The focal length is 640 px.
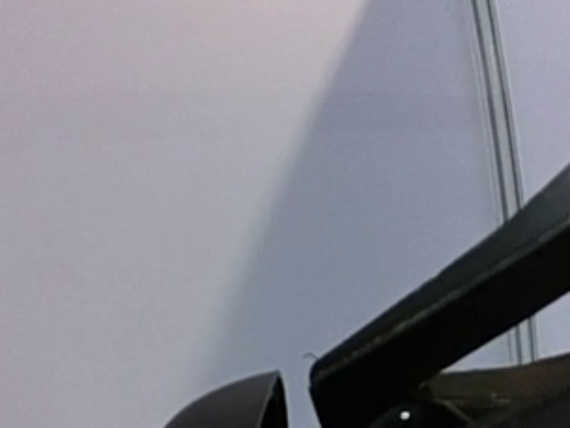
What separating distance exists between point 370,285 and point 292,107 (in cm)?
20.8

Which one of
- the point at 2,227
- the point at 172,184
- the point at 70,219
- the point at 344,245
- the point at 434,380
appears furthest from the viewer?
the point at 344,245

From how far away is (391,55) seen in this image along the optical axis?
0.730 metres

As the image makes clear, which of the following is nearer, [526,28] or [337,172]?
[337,172]

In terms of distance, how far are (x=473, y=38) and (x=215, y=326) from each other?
55.2cm

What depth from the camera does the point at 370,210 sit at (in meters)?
0.689

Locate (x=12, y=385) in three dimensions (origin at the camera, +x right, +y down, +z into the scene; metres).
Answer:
(-0.208, 0.123, 0.439)

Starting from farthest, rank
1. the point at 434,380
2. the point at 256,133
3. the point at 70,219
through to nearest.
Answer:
1. the point at 256,133
2. the point at 70,219
3. the point at 434,380

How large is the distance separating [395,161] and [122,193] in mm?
333

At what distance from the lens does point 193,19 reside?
56.2 cm

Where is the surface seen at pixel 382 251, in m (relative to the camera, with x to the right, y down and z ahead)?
(0.107, 0.041, 0.695)

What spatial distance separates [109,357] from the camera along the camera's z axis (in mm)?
491

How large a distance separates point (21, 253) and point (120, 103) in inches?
5.79

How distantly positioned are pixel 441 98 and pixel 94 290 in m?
0.502

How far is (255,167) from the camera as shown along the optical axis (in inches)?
23.54

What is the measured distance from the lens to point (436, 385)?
8.8 centimetres

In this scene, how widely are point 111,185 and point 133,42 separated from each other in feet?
0.413

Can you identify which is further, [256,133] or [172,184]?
[256,133]

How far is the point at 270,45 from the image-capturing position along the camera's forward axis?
0.617 meters

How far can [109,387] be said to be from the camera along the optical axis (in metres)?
0.489

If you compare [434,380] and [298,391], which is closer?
[434,380]

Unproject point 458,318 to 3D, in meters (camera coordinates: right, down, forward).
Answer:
(0.022, 0.013, 0.079)

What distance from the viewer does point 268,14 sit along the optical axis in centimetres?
61.8
